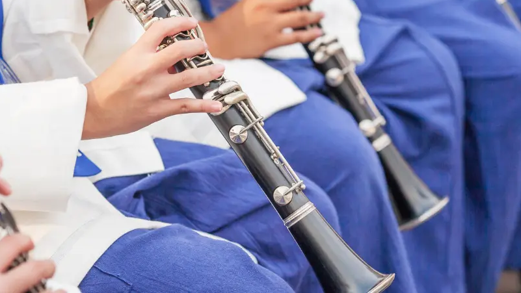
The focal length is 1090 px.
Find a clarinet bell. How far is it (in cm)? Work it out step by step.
Location: (409, 191)
Edges: (384, 148), (426, 221)
Apparent size = sqrt((426 - 384)^2 + (221 - 148)^2) = 84 px
Real size: about 10.1 cm
Depth = focal length * real size / apparent size = 1090 * 10.1 / 84 = 131.1 cm
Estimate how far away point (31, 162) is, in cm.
106.3
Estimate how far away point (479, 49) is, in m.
1.527
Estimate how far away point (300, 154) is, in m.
1.263
